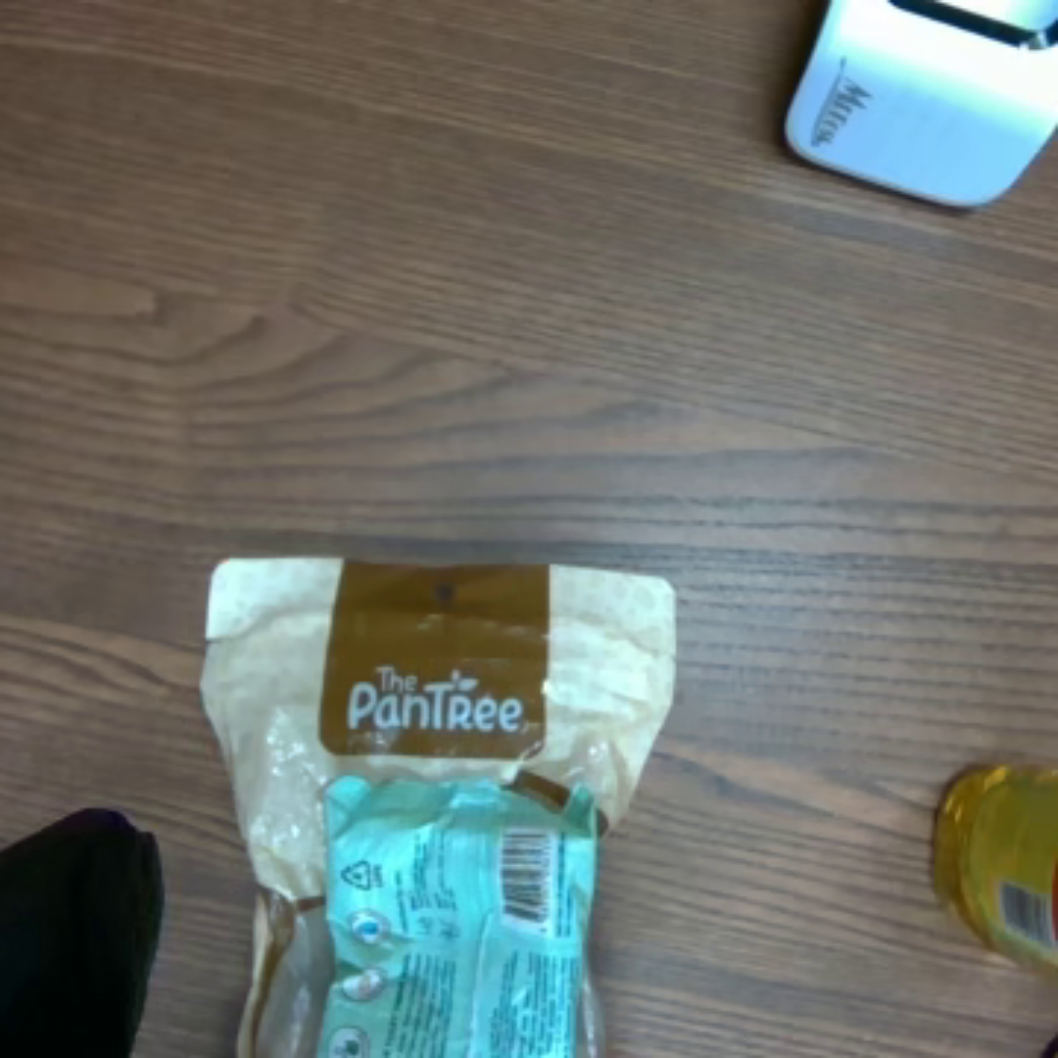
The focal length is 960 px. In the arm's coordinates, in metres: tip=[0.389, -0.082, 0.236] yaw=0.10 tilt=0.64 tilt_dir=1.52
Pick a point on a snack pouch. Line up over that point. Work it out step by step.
Snack pouch: at (412, 686)
Where the gripper would land: (528, 753)
Gap right in the image ≈ -0.036 m
Gap up in the image ≈ 0.021 m
Image right, in the arm's axes = (cos(yaw), sin(yaw)) = (cos(0.10), sin(0.10)) = (0.995, 0.100)
Image up, in the arm's axes = (-sin(yaw), cos(yaw)) = (-0.100, 0.995)
Move = gap right × image right + gap up × image up = -0.036 × (0.995, 0.100) + 0.021 × (-0.100, 0.995) = (-0.038, 0.017) m
Target = tip + move = (0.389, -0.082) + (-0.038, 0.017) = (0.351, -0.065) m
Distance to move = √((-0.038)² + 0.017²) = 0.042 m
Lined up before the move (within 0.02 m)? 0.042 ≥ 0.02, so no
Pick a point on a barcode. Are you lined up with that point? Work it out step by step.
Barcode: at (524, 841)
Where the gripper would land: (528, 753)
Gap right in the image ≈ -0.001 m
Gap up in the image ≈ -0.023 m
Image right, in the arm's axes = (cos(yaw), sin(yaw)) = (cos(0.10), sin(0.10)) = (0.995, 0.100)
Image up, in the arm's axes = (-sin(yaw), cos(yaw)) = (-0.100, 0.995)
Move = gap right × image right + gap up × image up = -0.001 × (0.995, 0.100) + (-0.023) × (-0.100, 0.995) = (0.001, -0.023) m
Target = tip + move = (0.389, -0.082) + (0.001, -0.023) = (0.390, -0.105) m
Distance to move = √(0.001² + (-0.023)²) = 0.023 m
Lined up (within 0.02 m)? 0.023 ≥ 0.02, so no
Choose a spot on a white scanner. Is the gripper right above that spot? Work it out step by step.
White scanner: at (941, 77)
Where the gripper would land: (528, 753)
Gap right in the image ≈ 0.132 m
Gap up in the image ≈ 0.225 m
Image right, in the arm's axes = (cos(yaw), sin(yaw)) = (cos(0.10), sin(0.10)) = (0.995, 0.100)
Image up, in the arm's axes = (-sin(yaw), cos(yaw)) = (-0.100, 0.995)
Move = gap right × image right + gap up × image up = 0.132 × (0.995, 0.100) + 0.225 × (-0.100, 0.995) = (0.109, 0.237) m
Target = tip + move = (0.389, -0.082) + (0.109, 0.237) = (0.498, 0.155) m
Distance to move = √(0.109² + 0.237²) = 0.261 m
Lined up (within 0.02 m)? 0.261 ≥ 0.02, so no
